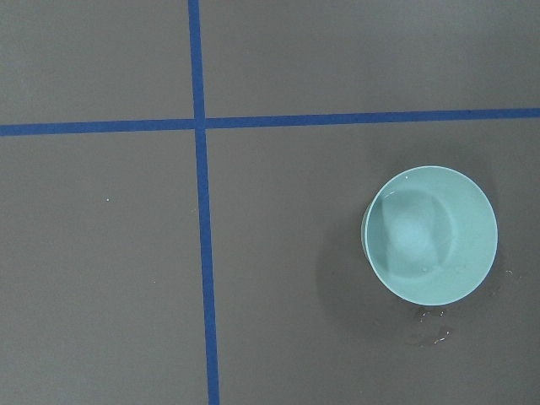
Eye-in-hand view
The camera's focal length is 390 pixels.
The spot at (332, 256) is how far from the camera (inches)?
15.0 in.
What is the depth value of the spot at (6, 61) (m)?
0.357 m.
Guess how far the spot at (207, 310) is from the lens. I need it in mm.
368 mm.
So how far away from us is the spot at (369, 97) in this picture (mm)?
389 mm.
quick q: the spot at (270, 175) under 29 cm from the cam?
No.
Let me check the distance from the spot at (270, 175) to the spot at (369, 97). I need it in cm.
12.7 cm.
